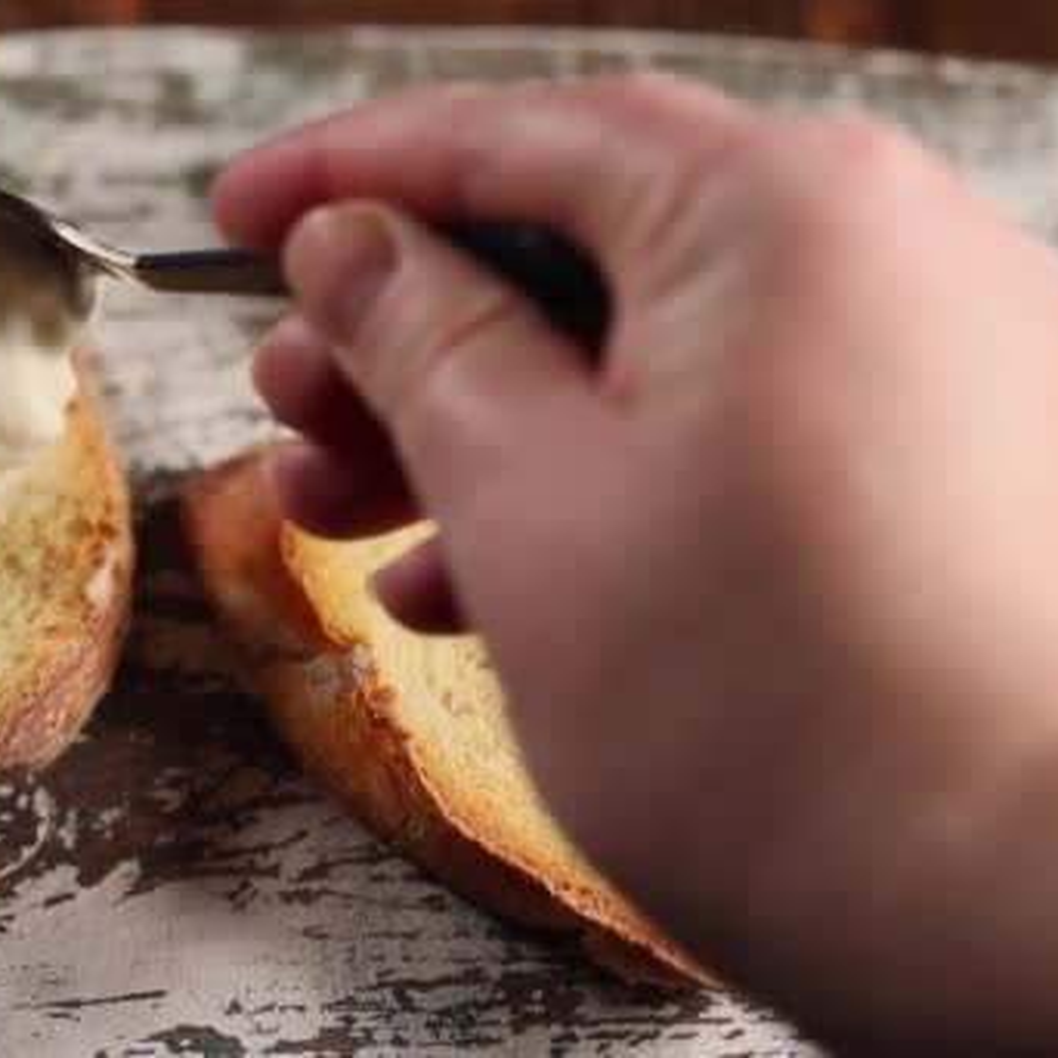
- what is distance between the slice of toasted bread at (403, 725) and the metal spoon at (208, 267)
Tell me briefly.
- Around 6.2 cm, point to point.
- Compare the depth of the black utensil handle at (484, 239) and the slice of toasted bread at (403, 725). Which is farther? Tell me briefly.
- The farther one is the slice of toasted bread.
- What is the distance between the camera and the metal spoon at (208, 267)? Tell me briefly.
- Depth: 31.7 cm.
